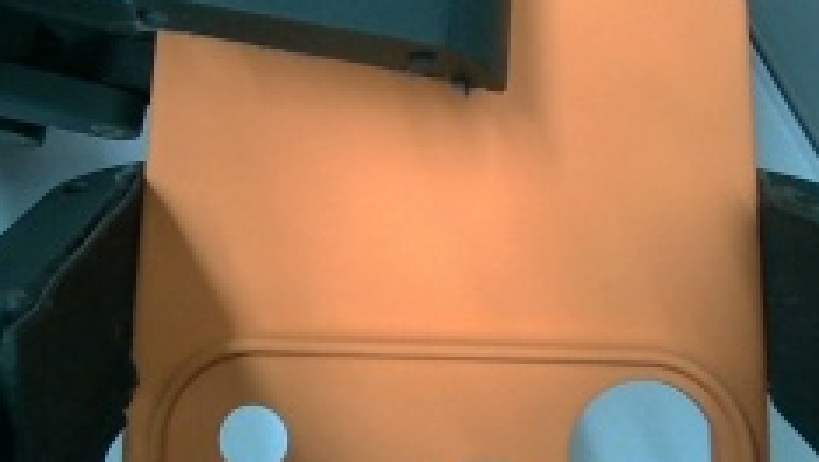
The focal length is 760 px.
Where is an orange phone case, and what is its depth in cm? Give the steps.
Position in the image: (442, 257)
Edges: (152, 150), (750, 150)
Size in pixels = 750 - 152 = 598 px
True size ≈ 6.5 cm
Depth = focal length * true size / size in pixels = 760 * 6.5 / 598 = 8.3 cm
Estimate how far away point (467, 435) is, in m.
0.076
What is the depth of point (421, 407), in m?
0.076
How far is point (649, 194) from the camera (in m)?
0.081
